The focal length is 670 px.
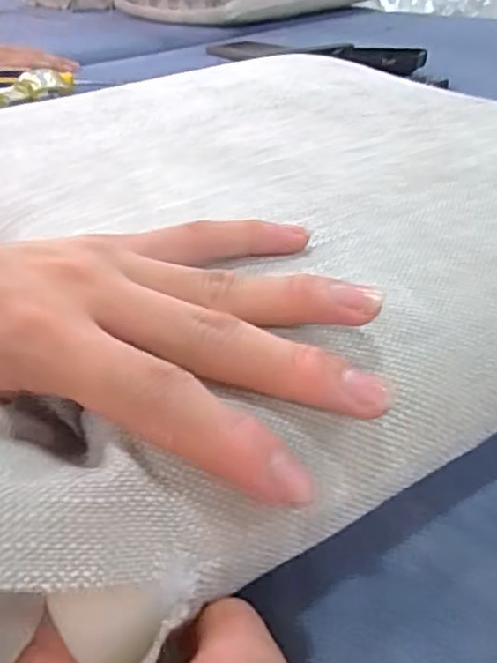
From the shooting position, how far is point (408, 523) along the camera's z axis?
0.226 meters

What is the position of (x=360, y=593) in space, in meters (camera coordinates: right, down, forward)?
(0.035, 0.082, 0.206)

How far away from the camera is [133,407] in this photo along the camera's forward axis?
0.179 meters

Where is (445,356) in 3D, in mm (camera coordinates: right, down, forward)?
(66, 9, 222)

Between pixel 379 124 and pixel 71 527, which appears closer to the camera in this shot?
pixel 71 527

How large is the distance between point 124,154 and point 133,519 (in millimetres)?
277

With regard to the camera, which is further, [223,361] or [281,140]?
[281,140]

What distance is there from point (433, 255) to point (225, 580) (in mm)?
149

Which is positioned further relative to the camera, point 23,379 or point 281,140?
point 281,140

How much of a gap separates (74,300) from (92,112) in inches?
11.77

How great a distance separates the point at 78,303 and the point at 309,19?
48.05 inches

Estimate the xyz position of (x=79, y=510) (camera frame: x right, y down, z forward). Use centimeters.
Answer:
(-4.3, 4.6, 17.2)

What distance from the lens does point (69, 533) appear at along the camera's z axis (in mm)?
170

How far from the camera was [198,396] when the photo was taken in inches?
6.99

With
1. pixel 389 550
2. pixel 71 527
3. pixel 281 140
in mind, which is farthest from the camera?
pixel 281 140

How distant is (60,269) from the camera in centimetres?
21.4

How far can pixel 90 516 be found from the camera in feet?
0.564

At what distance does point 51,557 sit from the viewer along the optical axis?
167mm

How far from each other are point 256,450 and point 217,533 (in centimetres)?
2.6

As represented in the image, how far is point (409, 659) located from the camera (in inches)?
7.39

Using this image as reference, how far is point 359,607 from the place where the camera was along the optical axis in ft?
0.664

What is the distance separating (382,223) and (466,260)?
45 millimetres

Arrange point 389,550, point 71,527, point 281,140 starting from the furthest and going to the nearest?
point 281,140 → point 389,550 → point 71,527
